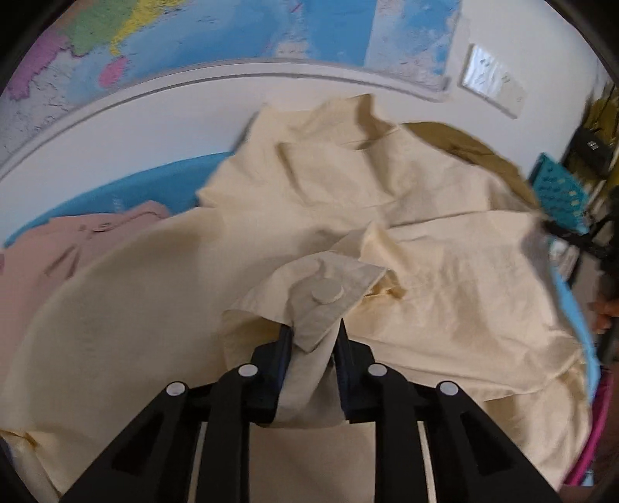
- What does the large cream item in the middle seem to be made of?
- It seems to be made of woven fabric, such as cotton.
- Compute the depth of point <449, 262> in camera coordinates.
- Roughly 16.5 cm
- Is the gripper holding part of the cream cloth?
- Yes, it is.
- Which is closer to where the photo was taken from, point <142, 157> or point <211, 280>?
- Point <211, 280>
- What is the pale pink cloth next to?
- The pale pink cloth is next to the large cream garment, on its left.
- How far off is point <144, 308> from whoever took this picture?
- Roughly 12.7 cm
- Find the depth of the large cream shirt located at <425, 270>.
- Roughly 16.2 cm
